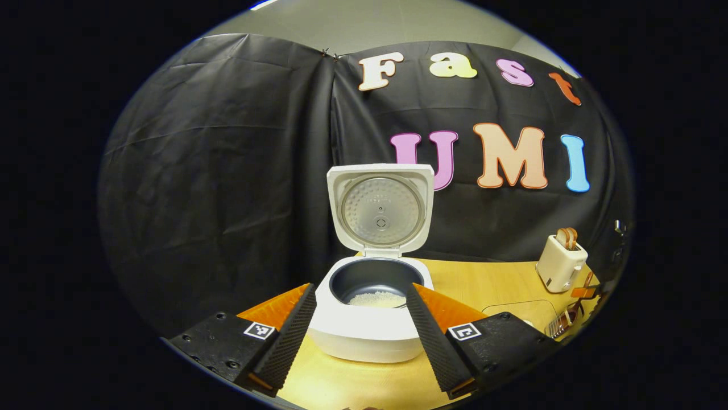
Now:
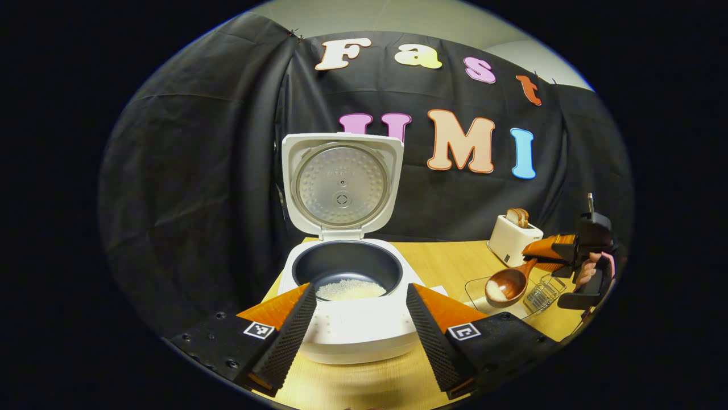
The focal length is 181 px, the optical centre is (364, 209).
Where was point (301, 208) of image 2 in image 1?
[346, 229]
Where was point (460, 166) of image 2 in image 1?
[512, 183]
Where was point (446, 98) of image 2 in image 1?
[489, 109]
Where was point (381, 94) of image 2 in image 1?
[425, 112]
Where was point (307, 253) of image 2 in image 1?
[345, 267]
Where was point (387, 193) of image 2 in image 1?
[422, 218]
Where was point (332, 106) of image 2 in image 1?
[382, 126]
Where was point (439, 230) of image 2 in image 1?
[491, 250]
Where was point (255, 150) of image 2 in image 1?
[315, 171]
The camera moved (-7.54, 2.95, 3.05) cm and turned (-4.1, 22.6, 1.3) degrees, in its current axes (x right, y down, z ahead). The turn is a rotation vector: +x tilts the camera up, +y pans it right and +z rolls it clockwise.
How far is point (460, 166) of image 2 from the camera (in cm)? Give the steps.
Same point in image 1: (512, 183)
Lens distortion: too large to triangulate
Depth by eye: about 64.8 cm
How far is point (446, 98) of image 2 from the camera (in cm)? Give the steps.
Same point in image 1: (489, 109)
Lens distortion: too large to triangulate
Depth by eye: about 56.2 cm
